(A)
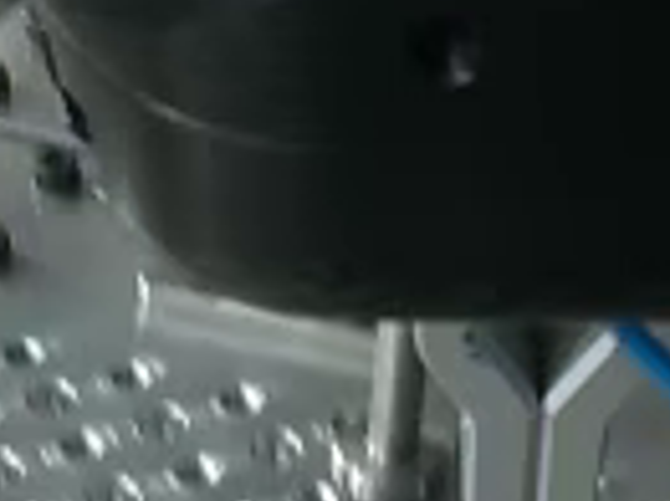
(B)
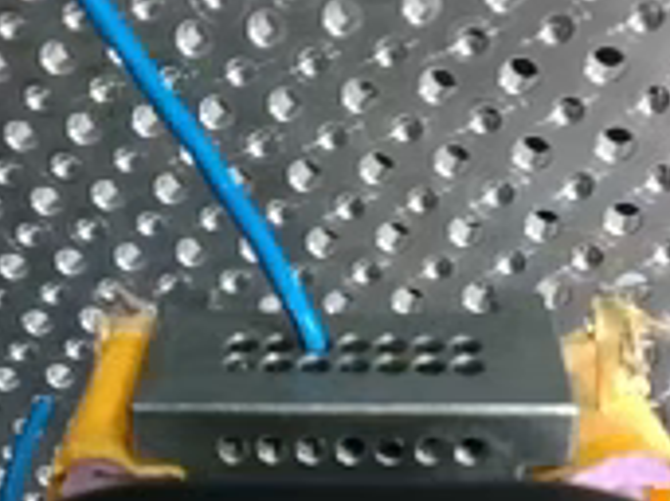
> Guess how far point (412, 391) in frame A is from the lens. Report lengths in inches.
About 9.4 inches
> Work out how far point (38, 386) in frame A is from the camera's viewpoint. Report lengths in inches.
About 10.6 inches
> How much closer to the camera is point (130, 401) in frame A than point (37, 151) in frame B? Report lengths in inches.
2.7 inches
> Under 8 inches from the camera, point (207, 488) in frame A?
No
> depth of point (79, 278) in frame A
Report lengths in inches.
About 11.7 inches
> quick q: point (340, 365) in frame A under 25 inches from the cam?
Yes
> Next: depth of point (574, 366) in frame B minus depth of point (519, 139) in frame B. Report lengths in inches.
About -6.5 inches
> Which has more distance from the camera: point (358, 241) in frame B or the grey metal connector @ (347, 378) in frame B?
Point (358, 241) in frame B
